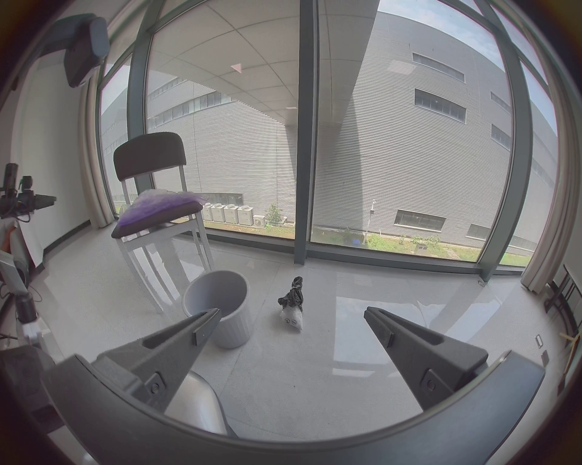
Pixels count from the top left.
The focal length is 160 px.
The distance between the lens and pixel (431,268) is 0.787 m.
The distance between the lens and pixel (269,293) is 0.743 m.
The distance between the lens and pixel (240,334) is 0.462 m.
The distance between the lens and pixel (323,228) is 0.948 m.
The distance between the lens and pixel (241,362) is 0.453 m.
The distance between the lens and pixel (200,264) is 0.905 m.
